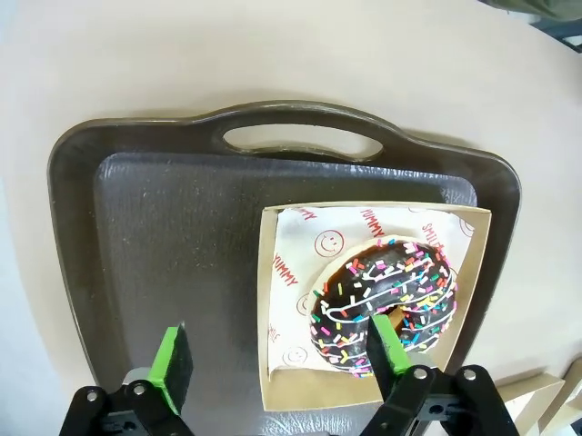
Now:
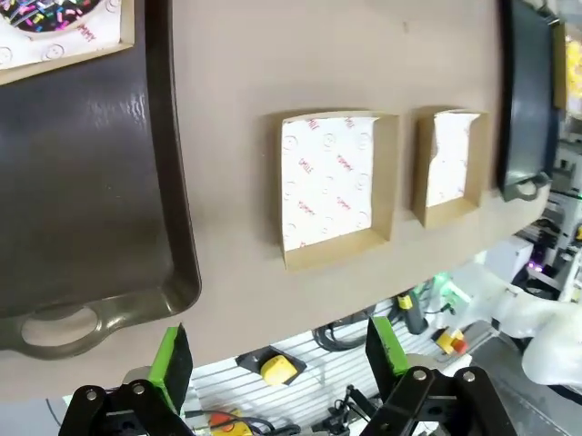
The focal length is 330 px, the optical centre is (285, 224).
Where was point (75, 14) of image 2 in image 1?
hidden
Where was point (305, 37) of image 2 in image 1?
[533, 327]
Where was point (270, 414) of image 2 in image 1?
out of view
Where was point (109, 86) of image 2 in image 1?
hidden
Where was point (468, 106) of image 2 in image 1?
out of view
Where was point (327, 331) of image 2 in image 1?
out of view
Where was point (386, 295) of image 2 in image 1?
out of view
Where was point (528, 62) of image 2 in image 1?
out of view
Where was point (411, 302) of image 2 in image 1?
out of view
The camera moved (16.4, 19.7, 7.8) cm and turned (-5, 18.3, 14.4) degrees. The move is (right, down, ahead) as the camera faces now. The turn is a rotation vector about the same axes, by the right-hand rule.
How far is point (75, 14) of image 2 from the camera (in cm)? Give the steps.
Match in image 1: hidden, so can't triangulate
Estimated depth ≈ 14.7 cm
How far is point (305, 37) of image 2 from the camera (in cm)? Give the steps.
Match in image 1: (533, 327)
Lens distortion: too large to triangulate
Estimated depth ≈ 26.9 cm
